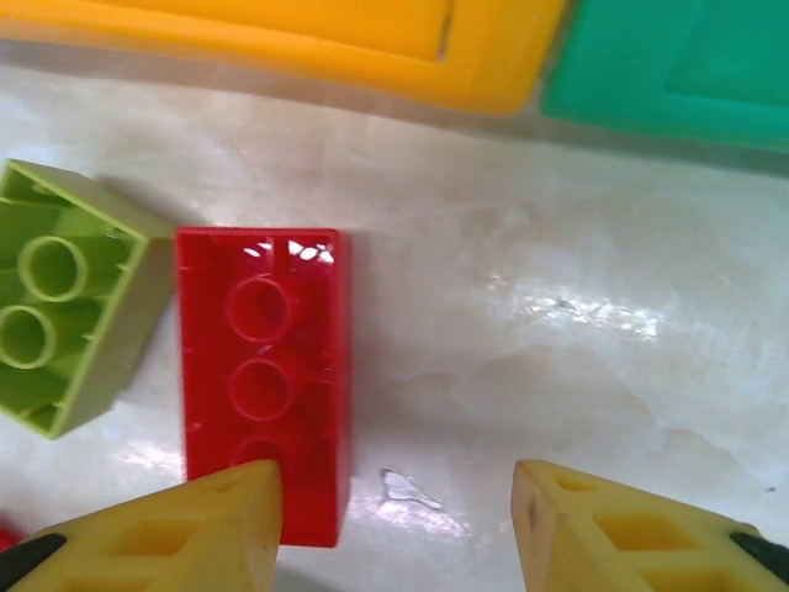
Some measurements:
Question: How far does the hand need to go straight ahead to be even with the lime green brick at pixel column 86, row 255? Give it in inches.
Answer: 0.8

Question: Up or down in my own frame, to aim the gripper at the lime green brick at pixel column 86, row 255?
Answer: up

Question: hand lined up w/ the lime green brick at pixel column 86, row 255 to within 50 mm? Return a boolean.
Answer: false

